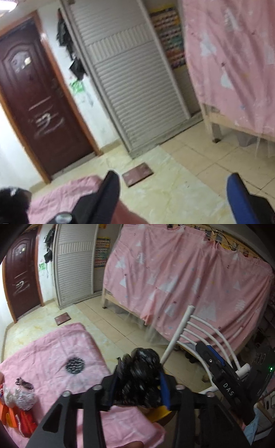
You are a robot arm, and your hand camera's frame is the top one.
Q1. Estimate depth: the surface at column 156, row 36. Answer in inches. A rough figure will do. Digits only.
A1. 83

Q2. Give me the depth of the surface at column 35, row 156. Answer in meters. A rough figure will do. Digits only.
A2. 2.60

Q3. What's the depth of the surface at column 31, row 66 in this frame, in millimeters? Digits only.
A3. 2543

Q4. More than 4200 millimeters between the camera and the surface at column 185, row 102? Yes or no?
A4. no

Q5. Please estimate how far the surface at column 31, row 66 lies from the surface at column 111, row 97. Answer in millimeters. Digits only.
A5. 1302

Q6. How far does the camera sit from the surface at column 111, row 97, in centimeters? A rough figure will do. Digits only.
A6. 211

